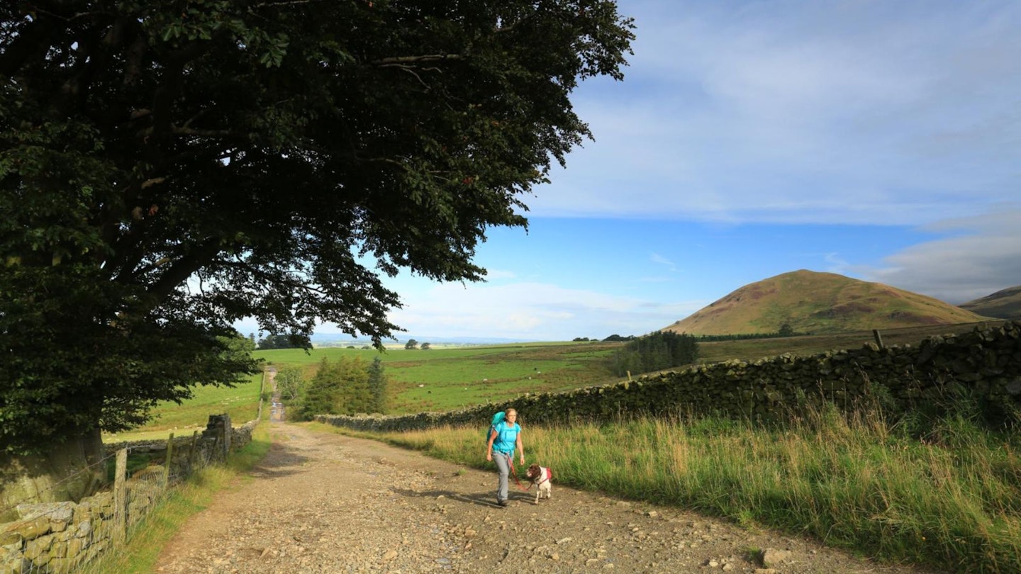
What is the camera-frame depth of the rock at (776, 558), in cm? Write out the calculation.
Edge pixels: (762, 555), (791, 555)
Physical size across the line of sight: about 29.9 cm
Size in pixels = 791 - 762 = 29 px
Focal length: about 470 px
Depth = focal length * physical size / size in pixels = 470 * 29.9 / 29 = 484.6 cm
